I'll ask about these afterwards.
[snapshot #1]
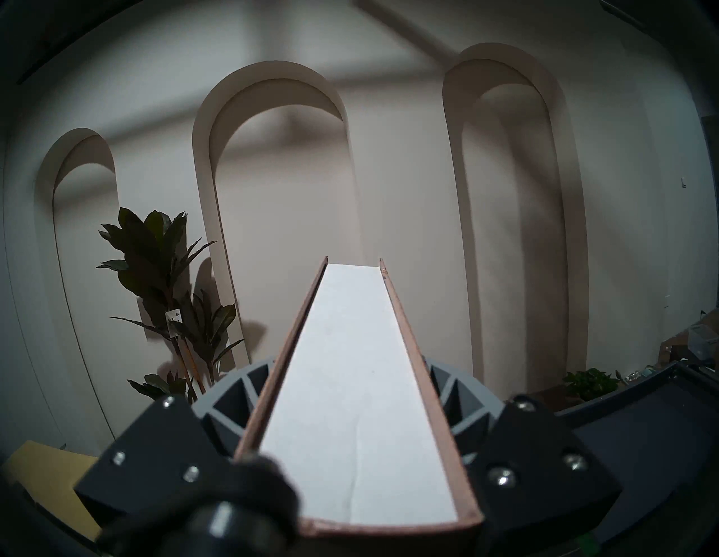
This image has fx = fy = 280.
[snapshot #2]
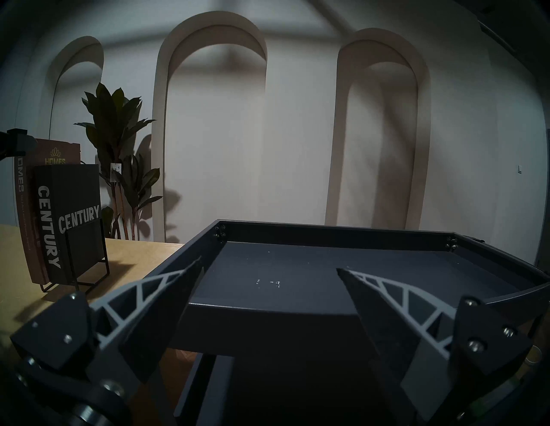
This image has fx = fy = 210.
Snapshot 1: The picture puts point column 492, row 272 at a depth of 1.61 meters.
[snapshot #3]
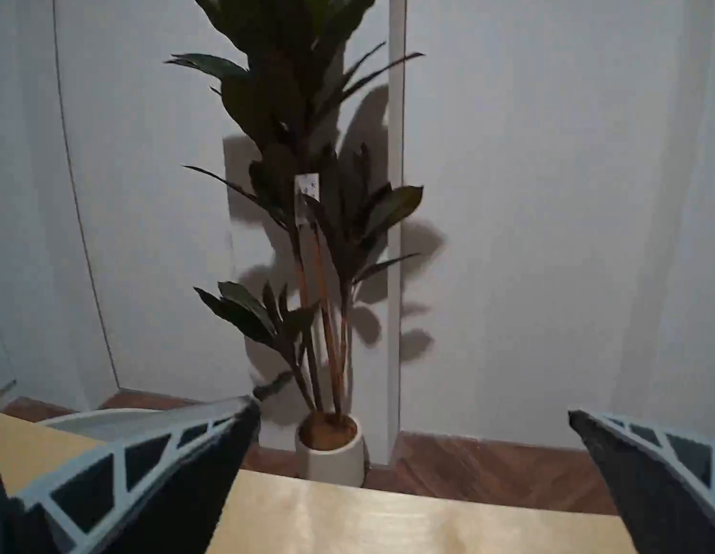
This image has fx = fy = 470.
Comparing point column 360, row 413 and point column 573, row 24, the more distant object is point column 360, row 413.
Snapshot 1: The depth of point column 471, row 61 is 1.44 meters.
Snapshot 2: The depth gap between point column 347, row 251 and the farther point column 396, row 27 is 0.80 meters.
